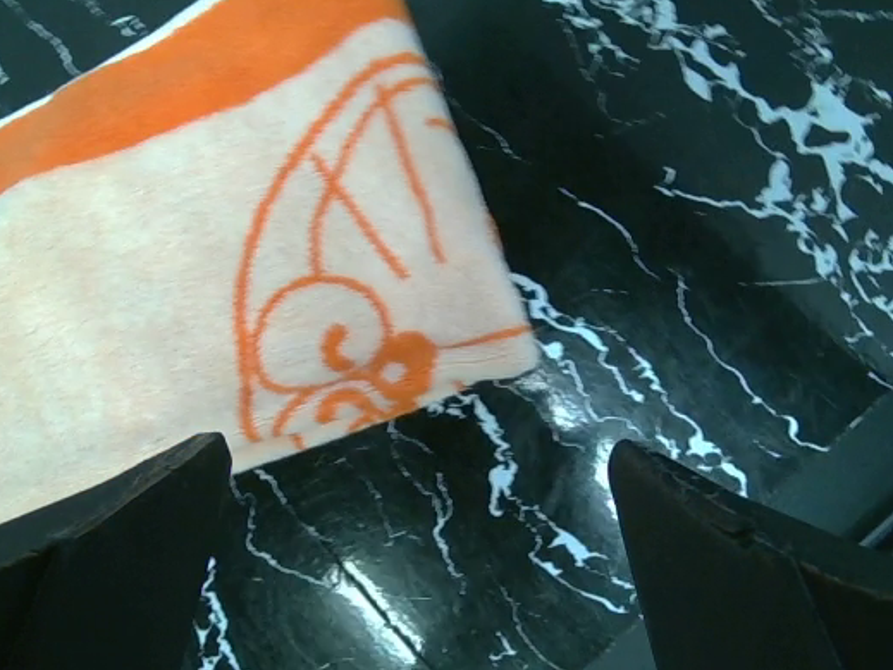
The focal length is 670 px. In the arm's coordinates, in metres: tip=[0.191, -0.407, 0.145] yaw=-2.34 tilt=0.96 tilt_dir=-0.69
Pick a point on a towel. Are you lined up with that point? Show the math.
Towel: pixel (231, 236)
Spot straight below the gripper: (454, 450)
Error right in the picture ≈ -0.091 m
Error up in the picture ≈ 0.085 m
Picture right, in the arm's axes = (cos(yaw), sin(yaw)) = (cos(-2.34), sin(-2.34)) = (-0.696, -0.718)
Picture up, in the arm's axes = (-sin(yaw), cos(yaw)) = (0.718, -0.696)
Move = error right · picture right + error up · picture up = -0.091 · (-0.696, -0.718) + 0.085 · (0.718, -0.696) = (0.124, 0.006) m
Goal = tip + move = (0.191, -0.407) + (0.124, 0.006) = (0.315, -0.401) m
Length of the move = √(0.124² + 0.006²) = 0.124 m
Lined up (within 0.02 m)? 0.124 ≥ 0.02, so no
